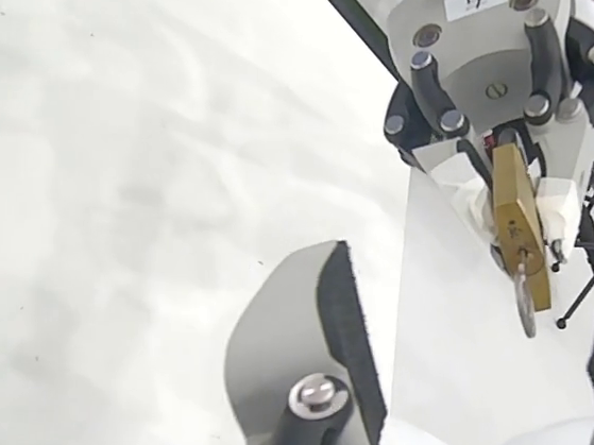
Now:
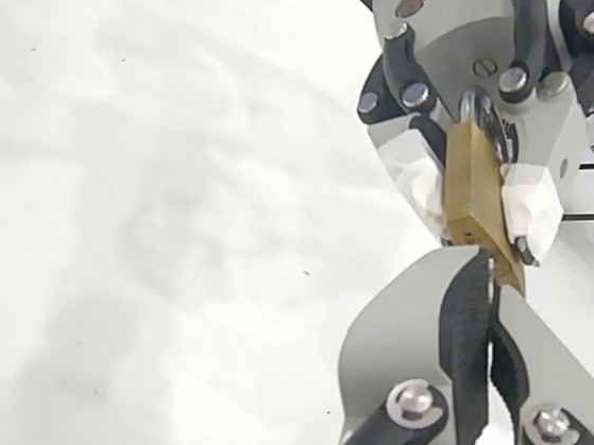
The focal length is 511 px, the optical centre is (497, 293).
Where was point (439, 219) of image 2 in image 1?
moved
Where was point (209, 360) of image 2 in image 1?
[157, 340]
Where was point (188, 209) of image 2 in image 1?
[147, 189]
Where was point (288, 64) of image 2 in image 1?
[258, 59]
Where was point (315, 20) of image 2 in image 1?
[288, 21]
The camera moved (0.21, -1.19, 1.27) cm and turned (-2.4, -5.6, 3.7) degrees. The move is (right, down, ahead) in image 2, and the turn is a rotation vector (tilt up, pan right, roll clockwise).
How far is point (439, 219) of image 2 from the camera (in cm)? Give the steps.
Match in image 1: it moved, so can't triangulate
Depth ≈ 14.1 cm
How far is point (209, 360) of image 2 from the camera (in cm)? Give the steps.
Match in image 1: (157, 340)
Lens distortion: too large to triangulate
Depth ≈ 26.9 cm
